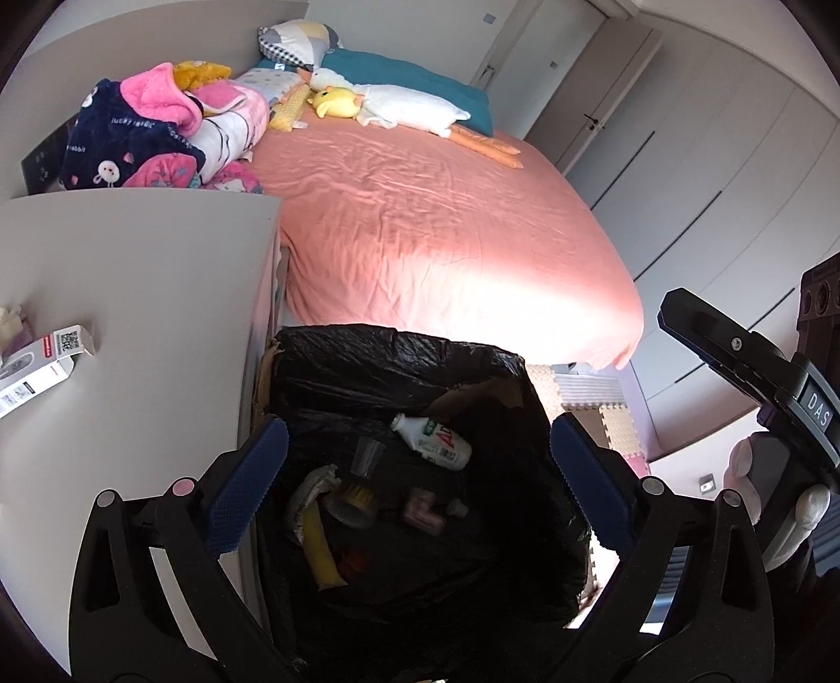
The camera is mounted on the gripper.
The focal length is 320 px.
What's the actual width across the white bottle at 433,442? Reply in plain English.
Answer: Just about 6.1 centimetres.
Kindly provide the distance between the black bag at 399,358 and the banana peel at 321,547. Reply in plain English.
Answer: My estimate is 28.7 centimetres.
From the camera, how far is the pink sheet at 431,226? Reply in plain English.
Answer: I'd estimate 86.8 centimetres.
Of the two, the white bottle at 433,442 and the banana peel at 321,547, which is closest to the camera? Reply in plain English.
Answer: Should be the banana peel.
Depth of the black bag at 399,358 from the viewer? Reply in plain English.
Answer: Approximately 38.1 centimetres.
